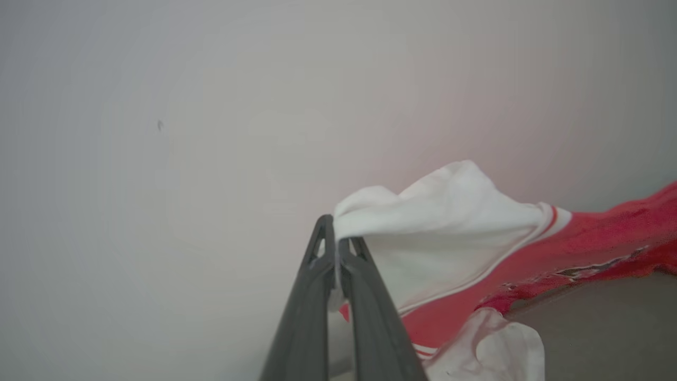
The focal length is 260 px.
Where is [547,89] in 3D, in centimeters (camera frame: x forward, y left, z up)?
(32.6, -27.0, 11.8)

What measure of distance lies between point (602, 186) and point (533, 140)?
137 mm

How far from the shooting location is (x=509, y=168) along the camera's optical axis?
1.039 feet

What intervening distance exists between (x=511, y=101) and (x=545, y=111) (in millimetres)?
41

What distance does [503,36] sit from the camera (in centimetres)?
32.8

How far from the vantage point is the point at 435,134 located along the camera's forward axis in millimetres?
332

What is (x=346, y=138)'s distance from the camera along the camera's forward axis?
0.319m

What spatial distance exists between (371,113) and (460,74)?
0.127 meters

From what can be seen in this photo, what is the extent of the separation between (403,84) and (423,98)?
31 millimetres

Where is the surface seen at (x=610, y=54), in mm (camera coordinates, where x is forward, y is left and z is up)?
(331, -371, 172)

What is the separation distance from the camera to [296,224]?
0.339m

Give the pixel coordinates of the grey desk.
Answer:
[608, 328]

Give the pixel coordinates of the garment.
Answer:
[455, 211]

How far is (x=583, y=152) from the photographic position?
12.39 inches

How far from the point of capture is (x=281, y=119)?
30.3 centimetres

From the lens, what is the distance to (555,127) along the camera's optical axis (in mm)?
311
